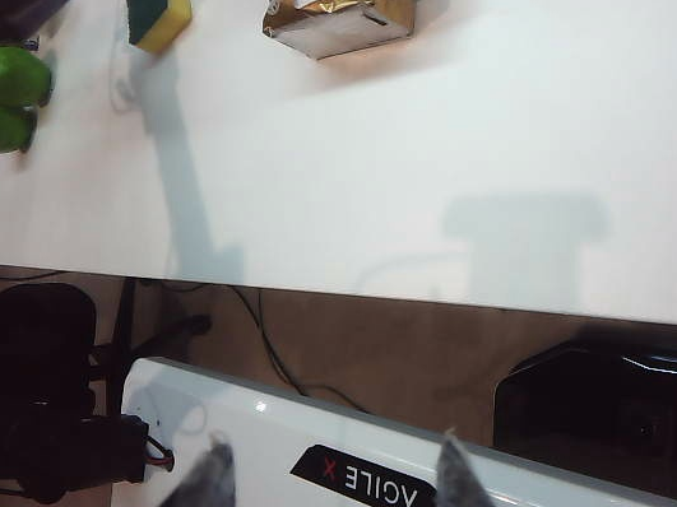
fingertip-to-tissue pack distance (cm):
31.6
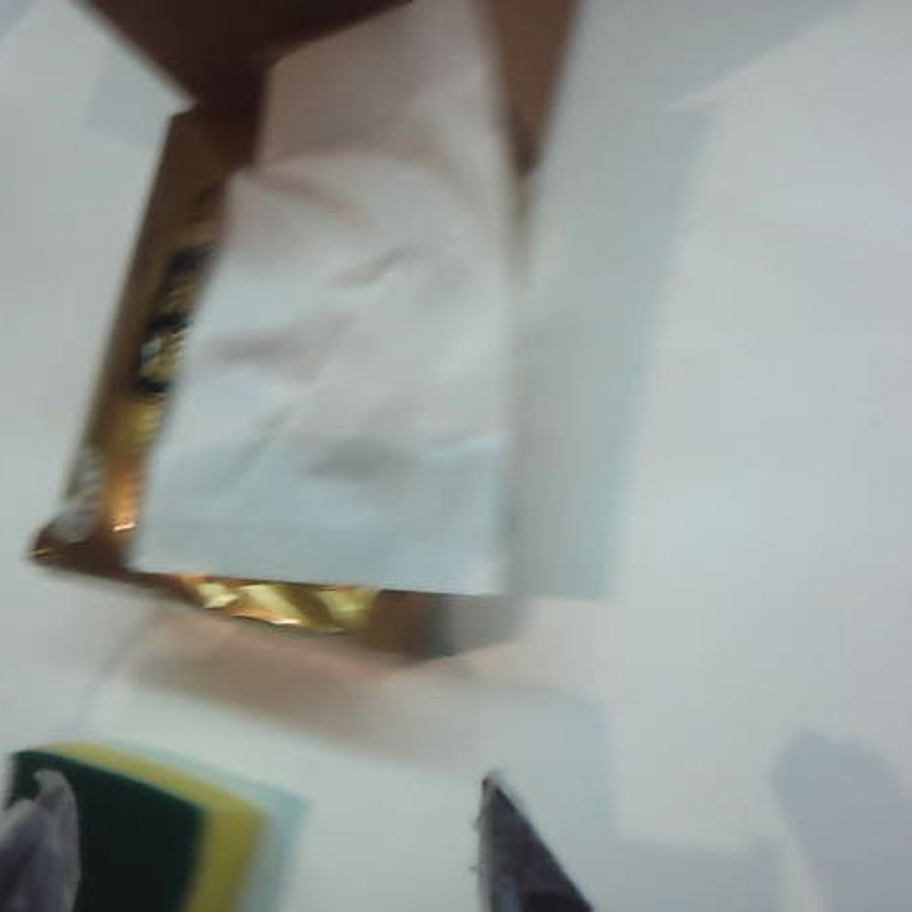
fingertip-to-box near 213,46 distance (cm):
19.7
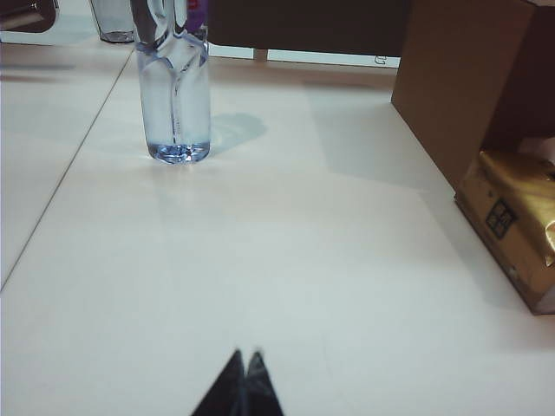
fingertip-to-box near 474,91 distance (cm):
35.6
